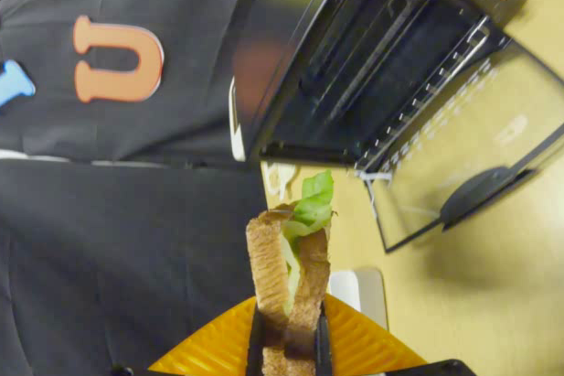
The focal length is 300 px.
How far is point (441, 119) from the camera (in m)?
0.318
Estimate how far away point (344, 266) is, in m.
0.456
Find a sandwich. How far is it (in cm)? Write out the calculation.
Position in the image: (303, 275)
Edge pixels: (252, 276), (328, 278)
Span in pixels = sqrt((328 - 252)^2 + (278 - 276)^2) = 76 px
Real span ≈ 3.4 cm
Depth = focal length * real span / span in pixels = 300 * 3.4 / 76 = 13.4 cm
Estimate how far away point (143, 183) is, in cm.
91.4
